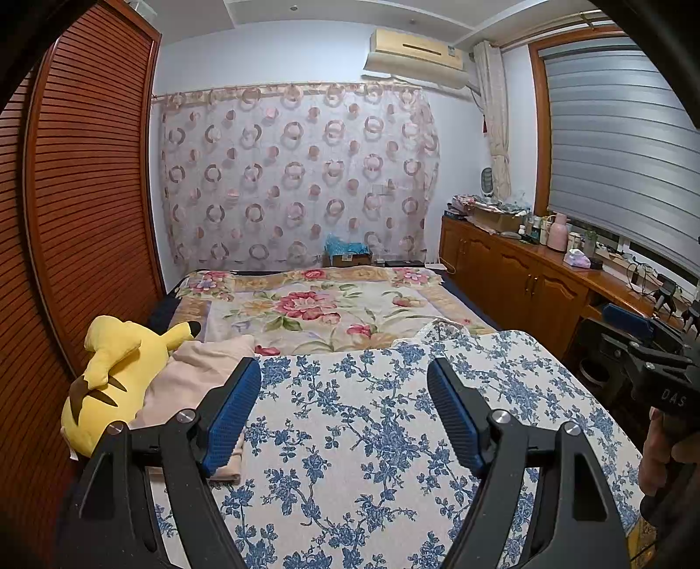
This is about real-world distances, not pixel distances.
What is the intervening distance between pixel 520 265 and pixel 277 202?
1715 mm

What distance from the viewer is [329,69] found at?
5.004ft

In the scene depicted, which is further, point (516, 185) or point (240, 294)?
point (516, 185)

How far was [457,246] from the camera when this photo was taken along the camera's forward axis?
2009 mm

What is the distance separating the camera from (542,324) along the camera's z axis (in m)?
1.201

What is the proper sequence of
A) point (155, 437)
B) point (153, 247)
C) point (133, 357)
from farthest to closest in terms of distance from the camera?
point (153, 247), point (133, 357), point (155, 437)

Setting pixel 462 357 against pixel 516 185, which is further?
pixel 516 185

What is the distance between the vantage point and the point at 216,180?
1736mm

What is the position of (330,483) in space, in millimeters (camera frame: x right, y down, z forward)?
(-13, 193, 228)

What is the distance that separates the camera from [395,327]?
3.255 feet

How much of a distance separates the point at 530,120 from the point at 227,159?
2.292 m

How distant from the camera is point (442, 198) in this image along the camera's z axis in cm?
210.7

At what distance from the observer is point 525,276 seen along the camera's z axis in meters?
1.317

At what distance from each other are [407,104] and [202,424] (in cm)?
232.9

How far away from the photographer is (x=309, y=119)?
1.684m

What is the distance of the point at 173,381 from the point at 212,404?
0.936ft

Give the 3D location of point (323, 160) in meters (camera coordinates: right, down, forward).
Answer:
(-0.142, -1.001, 1.842)

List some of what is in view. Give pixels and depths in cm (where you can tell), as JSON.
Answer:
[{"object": "flowered blanket", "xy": [324, 307], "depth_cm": 114.0}, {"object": "blue-flowered white sheet", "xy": [371, 438], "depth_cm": 28.5}, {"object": "pale beige folded cloth", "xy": [197, 372], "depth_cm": 31.2}, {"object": "yellow plush toy", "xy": [114, 372]}]
